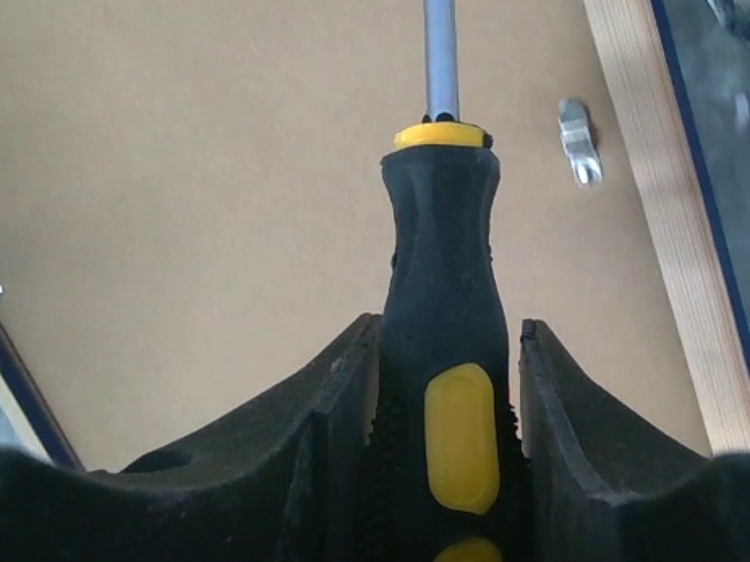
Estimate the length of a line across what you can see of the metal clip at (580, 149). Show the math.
True span ~ 2.5 cm
Opposite edges: (568, 99), (589, 185)
Span in pixels = sqrt((589 - 568)**2 + (185 - 99)**2) = 89 px
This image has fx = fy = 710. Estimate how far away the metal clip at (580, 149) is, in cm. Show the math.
Depth = focal length * true span / span in pixels = 710 * 2.5 / 89 = 19.9 cm
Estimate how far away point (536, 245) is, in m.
0.21
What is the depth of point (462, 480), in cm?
11.0
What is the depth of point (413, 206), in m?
0.12
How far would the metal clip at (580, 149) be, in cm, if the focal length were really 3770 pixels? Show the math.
Depth = focal length * true span / span in pixels = 3770 * 2.5 / 89 = 105.9 cm
